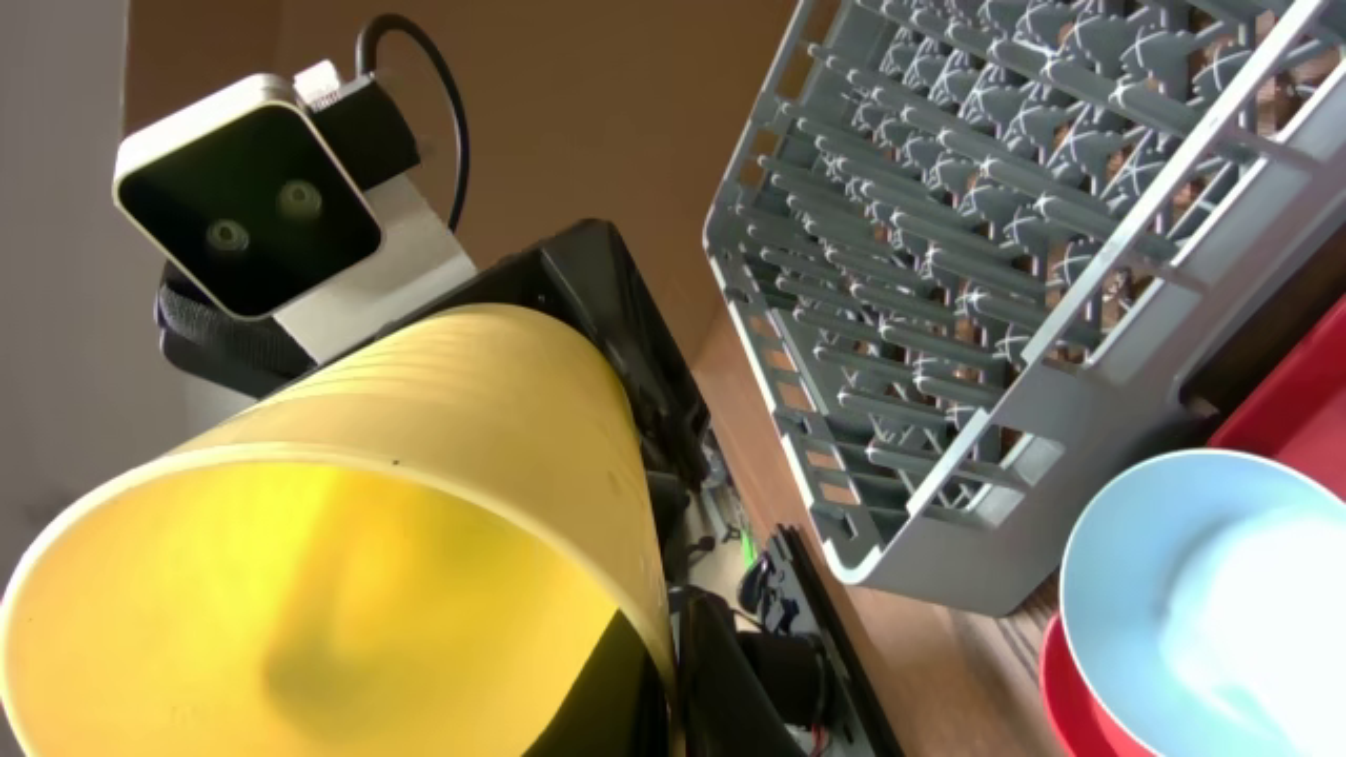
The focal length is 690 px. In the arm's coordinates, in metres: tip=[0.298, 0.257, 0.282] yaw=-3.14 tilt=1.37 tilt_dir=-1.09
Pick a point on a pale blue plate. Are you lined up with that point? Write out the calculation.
Pale blue plate: at (1193, 501)
Spot straight below the gripper: (665, 627)
Offset right in the image ≈ -0.063 m (measured parallel to the ground, though from here the point appears right of the landing spot)
Offset up in the image ≈ 0.098 m
Image right, in the arm's axes = (cos(yaw), sin(yaw)) = (cos(-3.14), sin(-3.14)) = (-1.000, -0.002)
Image up, in the arm's axes = (-sin(yaw), cos(yaw)) = (0.002, -1.000)
Move = offset right * image right + offset up * image up = -0.063 * (-1.000, -0.002) + 0.098 * (0.002, -1.000) = (0.063, -0.098) m
Goal = tip + move = (0.298, 0.257) + (0.063, -0.098) = (0.361, 0.159) m
Length of the move = sqrt(0.063^2 + (-0.098)^2) = 0.117 m
Lined up (within 0.02 m)? 0.117 >= 0.02, so no
